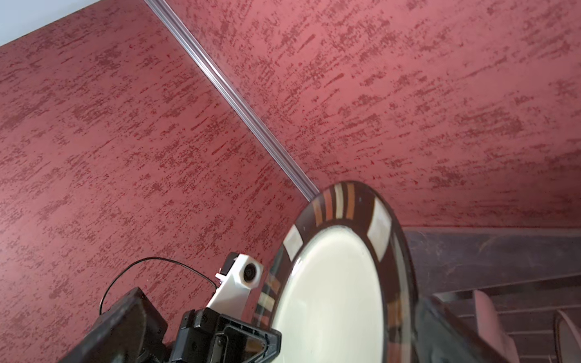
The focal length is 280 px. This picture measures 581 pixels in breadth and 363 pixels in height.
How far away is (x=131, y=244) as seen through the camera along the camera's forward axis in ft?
2.204

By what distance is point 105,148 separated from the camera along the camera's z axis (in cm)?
66.3

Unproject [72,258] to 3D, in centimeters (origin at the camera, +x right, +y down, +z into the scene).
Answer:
(-49.4, 16.1, 61.4)

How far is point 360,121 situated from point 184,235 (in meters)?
0.520

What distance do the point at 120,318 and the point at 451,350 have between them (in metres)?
0.095

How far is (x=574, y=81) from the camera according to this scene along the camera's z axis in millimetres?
330

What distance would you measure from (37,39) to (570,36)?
98.8 centimetres

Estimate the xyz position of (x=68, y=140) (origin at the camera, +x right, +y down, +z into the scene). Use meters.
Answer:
(-0.534, -0.093, 0.627)

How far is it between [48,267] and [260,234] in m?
0.503

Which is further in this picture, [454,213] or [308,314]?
[454,213]

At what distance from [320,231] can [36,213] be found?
676 millimetres

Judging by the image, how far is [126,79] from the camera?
2.292ft

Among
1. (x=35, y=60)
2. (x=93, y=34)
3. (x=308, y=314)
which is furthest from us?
(x=93, y=34)

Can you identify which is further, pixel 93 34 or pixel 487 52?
pixel 93 34

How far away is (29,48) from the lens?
605 mm

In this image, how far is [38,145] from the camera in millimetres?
599

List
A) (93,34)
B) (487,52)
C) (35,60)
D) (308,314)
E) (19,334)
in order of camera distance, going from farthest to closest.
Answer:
(93,34) → (35,60) → (19,334) → (487,52) → (308,314)

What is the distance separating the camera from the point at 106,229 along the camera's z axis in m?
0.650

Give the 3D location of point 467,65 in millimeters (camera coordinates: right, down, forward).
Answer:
(243, -151, 383)

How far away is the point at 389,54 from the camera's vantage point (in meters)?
0.440

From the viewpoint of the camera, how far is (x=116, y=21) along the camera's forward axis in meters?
0.701

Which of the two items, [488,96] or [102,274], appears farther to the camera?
[102,274]

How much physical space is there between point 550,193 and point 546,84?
181 millimetres
